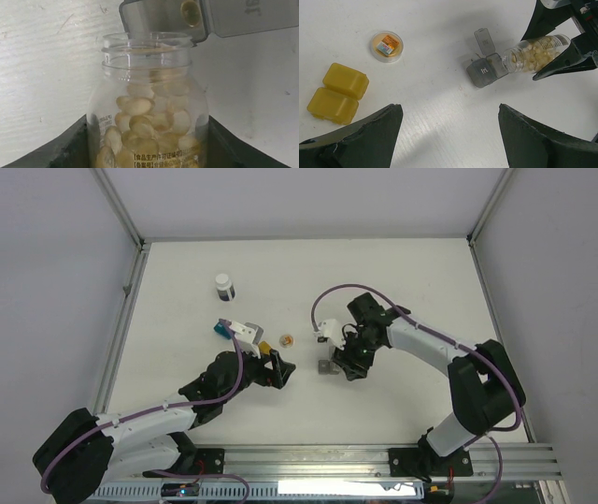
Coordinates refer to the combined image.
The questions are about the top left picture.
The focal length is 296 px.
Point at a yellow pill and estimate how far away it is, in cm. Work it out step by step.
Position in the image: (190, 14)
Opposite edges: (185, 1), (197, 25)
Apparent size = √((197 - 185)² + (25 - 1)²) = 27 px
Actual size ≈ 1.2 cm
Depth = focal length · actual size / apparent size = 296 · 1.2 / 27 = 13.2 cm
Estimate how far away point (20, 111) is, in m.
0.20
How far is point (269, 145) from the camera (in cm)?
18.4
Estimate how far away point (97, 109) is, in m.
0.12
